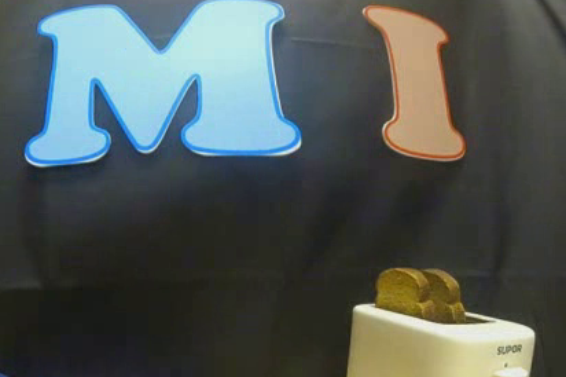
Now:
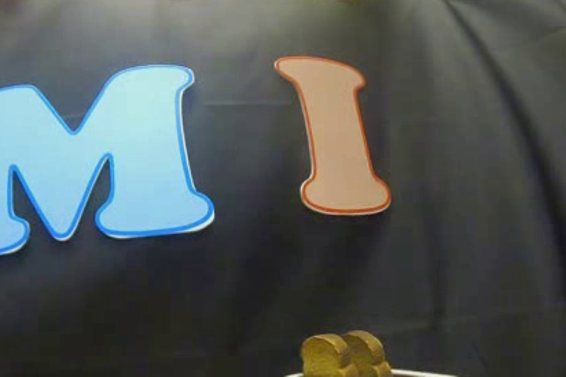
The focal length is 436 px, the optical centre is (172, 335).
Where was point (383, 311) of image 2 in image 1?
[448, 256]
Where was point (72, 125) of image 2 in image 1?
[158, 45]
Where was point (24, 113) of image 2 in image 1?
[107, 31]
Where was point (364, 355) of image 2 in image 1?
[441, 293]
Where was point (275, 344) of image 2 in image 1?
[345, 275]
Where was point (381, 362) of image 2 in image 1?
[456, 302]
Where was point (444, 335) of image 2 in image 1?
[502, 286]
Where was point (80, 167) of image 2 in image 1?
[166, 84]
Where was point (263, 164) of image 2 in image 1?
[346, 102]
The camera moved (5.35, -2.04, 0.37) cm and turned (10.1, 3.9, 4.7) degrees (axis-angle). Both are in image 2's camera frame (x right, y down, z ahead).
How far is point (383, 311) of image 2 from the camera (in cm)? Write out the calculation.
In image 1: (448, 256)
Lens distortion: too large to triangulate
Depth by eye ≈ 57.3 cm
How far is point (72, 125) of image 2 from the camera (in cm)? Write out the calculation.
In image 1: (158, 45)
Lens distortion: too large to triangulate
Depth by eye ≈ 54.4 cm
